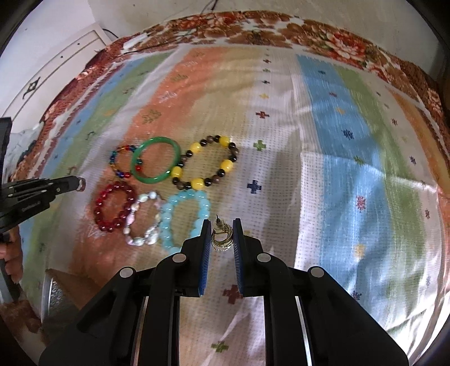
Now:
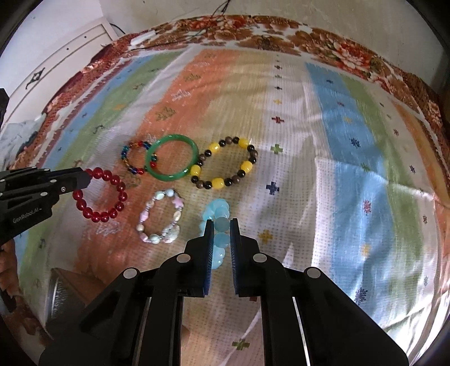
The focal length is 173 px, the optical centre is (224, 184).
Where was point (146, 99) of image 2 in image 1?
[134, 103]
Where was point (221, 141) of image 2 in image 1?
[202, 141]
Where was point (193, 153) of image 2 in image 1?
[175, 154]
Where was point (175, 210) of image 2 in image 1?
[157, 212]
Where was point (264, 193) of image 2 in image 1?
[245, 192]
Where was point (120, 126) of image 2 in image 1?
[110, 131]
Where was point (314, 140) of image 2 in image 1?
[301, 133]
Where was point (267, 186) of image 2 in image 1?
[248, 185]
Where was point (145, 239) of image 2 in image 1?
[130, 242]
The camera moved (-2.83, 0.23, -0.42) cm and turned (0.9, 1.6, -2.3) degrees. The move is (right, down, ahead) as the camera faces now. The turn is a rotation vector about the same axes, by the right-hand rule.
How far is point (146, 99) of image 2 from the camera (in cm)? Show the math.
Same point in image 1: (134, 103)
Lens distortion: too large to triangulate
Depth by eye ≈ 30.9 cm
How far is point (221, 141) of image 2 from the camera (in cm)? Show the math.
Same point in image 1: (202, 141)
Lens distortion: small
Corrected for the turn = (202, 141) rotated by (-0.9, -1.6, 2.3) degrees = (199, 143)
Parallax in x = 199 - 221 = -22 px
Pixels from centre = 199 - 224 = -25 px
Depth = (focal length × move right - pixels from centre × move ahead) / parallax = (173 × (-2.83) - (-25) × (-0.42)) / (-22) = (-489.59 - 10.5) / (-22) = -500.09 / (-22) = 22.7 cm
